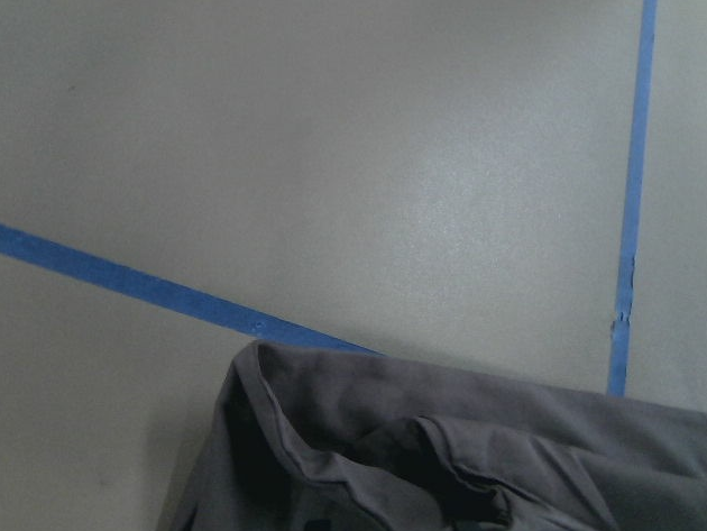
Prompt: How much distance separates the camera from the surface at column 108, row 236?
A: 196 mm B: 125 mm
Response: A

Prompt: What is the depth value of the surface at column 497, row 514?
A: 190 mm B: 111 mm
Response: A

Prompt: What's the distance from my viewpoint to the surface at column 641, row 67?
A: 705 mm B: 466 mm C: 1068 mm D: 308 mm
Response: D

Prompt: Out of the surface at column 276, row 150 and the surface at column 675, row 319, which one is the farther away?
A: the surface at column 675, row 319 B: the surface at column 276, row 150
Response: A

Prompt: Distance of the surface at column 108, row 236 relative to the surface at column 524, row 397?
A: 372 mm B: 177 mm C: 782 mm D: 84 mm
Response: B

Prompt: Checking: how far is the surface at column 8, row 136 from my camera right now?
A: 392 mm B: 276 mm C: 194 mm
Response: C

